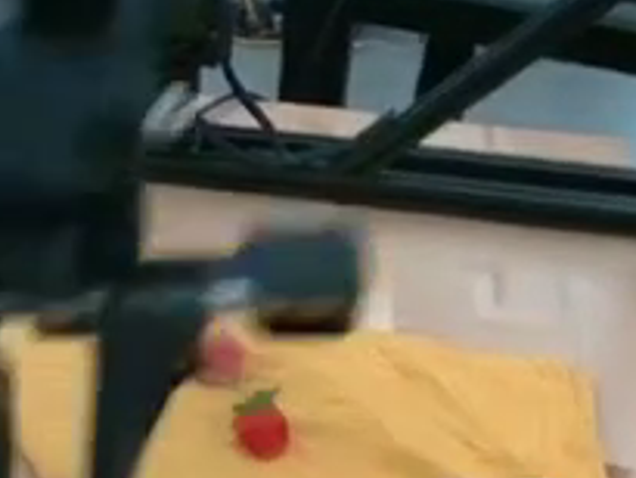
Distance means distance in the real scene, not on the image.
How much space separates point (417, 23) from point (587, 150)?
25.6 cm

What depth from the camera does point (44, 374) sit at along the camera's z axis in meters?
0.495

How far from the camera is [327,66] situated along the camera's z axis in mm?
1084

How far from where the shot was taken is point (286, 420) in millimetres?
473

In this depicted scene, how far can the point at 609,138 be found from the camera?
2.907 ft

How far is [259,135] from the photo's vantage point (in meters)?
0.754

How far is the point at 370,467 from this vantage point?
1.532ft

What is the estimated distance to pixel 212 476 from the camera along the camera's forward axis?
0.447m

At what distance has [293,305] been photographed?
0.276 meters

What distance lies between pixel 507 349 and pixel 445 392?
0.071m

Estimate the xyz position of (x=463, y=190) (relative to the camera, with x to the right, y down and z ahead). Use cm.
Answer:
(9.5, -3.1, 72.8)

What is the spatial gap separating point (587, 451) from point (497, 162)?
30.7 cm

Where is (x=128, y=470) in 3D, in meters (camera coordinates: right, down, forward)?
(-0.052, 0.063, 0.268)

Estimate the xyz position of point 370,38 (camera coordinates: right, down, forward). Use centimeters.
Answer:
(4.8, -20.5, 110.3)

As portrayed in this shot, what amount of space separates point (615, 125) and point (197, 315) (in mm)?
711

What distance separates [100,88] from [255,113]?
48.8 centimetres

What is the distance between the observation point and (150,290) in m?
0.273
